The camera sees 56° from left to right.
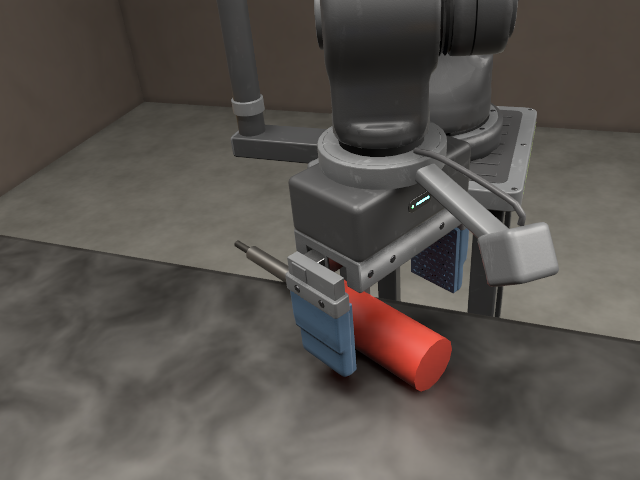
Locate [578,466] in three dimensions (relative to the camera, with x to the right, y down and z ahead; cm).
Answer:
(13.7, 12.0, 31.9)

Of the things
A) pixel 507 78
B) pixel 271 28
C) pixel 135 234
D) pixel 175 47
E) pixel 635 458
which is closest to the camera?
pixel 635 458

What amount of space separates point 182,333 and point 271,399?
9.5 centimetres

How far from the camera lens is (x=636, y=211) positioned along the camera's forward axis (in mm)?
2084

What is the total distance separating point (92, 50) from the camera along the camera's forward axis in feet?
9.771

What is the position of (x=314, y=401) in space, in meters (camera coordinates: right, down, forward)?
(-0.003, 0.099, 0.370)

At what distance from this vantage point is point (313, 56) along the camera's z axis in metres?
2.898

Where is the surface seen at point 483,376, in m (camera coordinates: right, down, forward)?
(0.102, 0.085, 0.376)

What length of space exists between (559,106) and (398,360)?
256.2cm

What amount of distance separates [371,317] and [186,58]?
9.967ft

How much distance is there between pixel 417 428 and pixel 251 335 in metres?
0.136

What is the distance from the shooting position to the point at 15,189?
2627 mm

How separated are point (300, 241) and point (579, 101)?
2.579m

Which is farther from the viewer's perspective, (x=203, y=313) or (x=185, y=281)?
(x=185, y=281)

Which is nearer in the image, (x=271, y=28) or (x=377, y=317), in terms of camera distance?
(x=377, y=317)

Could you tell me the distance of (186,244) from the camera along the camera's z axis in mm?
2150

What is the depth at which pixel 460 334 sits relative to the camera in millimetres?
408

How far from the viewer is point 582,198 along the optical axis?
7.160ft

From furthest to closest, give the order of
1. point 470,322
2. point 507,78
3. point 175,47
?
point 175,47 → point 507,78 → point 470,322

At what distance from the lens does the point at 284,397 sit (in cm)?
37.5

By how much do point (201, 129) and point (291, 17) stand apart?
696 mm

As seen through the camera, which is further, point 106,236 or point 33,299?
point 106,236

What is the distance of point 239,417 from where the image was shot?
0.365 m
